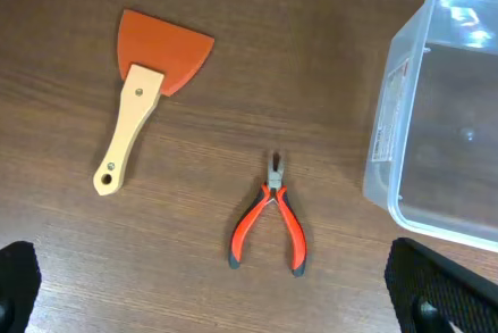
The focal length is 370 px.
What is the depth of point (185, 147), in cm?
36.5
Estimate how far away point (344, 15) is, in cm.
36.4
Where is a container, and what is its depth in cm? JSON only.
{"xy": [472, 163], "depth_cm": 34.1}
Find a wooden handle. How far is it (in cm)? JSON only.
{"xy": [142, 84], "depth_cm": 35.8}
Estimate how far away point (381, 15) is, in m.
0.361
